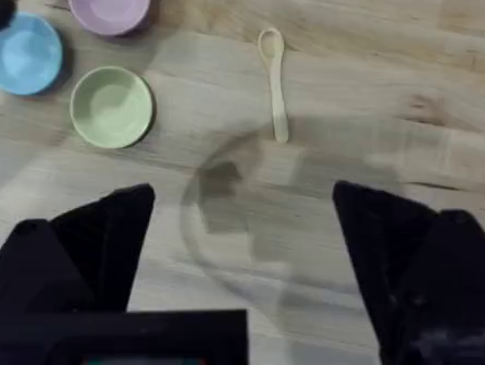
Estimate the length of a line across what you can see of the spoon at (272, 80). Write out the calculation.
Physical size: about 10.9 cm
Endpoints: (270, 26), (275, 139)
Apparent size = sqrt((275 - 270)^2 + (139 - 26)^2) = 113 px
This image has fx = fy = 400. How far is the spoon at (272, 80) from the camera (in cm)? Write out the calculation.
Depth = focal length * physical size / apparent size = 400 * 10.9 / 113 = 38.6 cm
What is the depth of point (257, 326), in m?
0.401
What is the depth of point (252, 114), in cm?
39.0
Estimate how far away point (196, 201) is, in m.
0.396
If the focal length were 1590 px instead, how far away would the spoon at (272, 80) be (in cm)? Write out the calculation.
Depth = focal length * physical size / apparent size = 1590 * 10.9 / 113 = 153.4 cm
